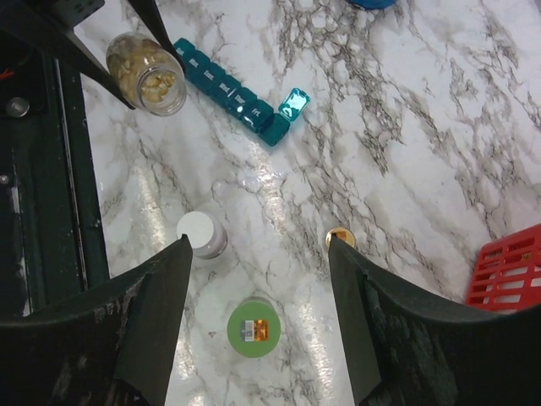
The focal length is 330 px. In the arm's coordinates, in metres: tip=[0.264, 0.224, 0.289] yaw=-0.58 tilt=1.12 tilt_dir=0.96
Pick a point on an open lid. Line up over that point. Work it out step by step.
Open lid: pixel (293, 103)
Going straight down, the gripper lands at: (256, 274)
Error right in the image: about 0.048 m
Error up in the image: about 0.218 m
Image right, in the arm's axes = (cos(yaw), sin(yaw)) = (cos(-0.58), sin(-0.58)) = (0.836, -0.548)
Image up, in the arm's axes = (-sin(yaw), cos(yaw)) = (0.548, 0.836)
Move = error right * image right + error up * image up = 0.048 * (0.836, -0.548) + 0.218 * (0.548, 0.836) = (0.160, 0.156) m
Goal = tip + move = (0.264, 0.224) + (0.160, 0.156) = (0.424, 0.380) m
Length of the move = sqrt(0.160^2 + 0.156^2) = 0.223 m
Already lined up (within 0.02 m)? 0.223 >= 0.02, so no
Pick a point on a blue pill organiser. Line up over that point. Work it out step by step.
Blue pill organiser: pixel (226, 86)
Going straight down, the gripper lands at: (256, 274)
Error right in the image: about -0.040 m
Error up in the image: about 0.246 m
Image right, in the arm's axes = (cos(yaw), sin(yaw)) = (cos(-0.58), sin(-0.58)) = (0.836, -0.548)
Image up, in the arm's axes = (-sin(yaw), cos(yaw)) = (0.548, 0.836)
Move = error right * image right + error up * image up = -0.040 * (0.836, -0.548) + 0.246 * (0.548, 0.836) = (0.101, 0.228) m
Goal = tip + move = (0.264, 0.224) + (0.101, 0.228) = (0.365, 0.452) m
Length of the move = sqrt(0.101^2 + 0.228^2) = 0.249 m
Already lined up (within 0.02 m)? 0.249 >= 0.02, so no
